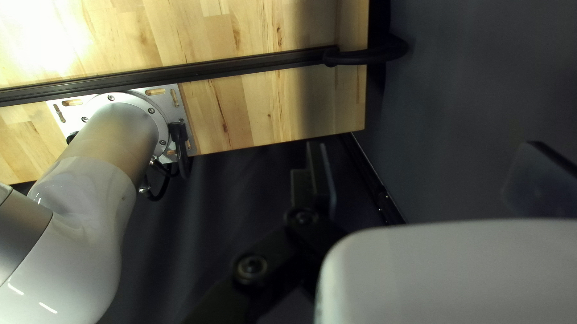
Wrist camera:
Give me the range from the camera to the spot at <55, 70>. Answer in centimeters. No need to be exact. 44 cm
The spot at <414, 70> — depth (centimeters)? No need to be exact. 50 cm
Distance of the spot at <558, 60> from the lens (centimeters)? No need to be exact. 28 cm
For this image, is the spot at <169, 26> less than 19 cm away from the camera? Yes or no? no
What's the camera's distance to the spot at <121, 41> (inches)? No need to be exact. 17 in
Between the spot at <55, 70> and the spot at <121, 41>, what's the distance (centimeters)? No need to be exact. 10 cm
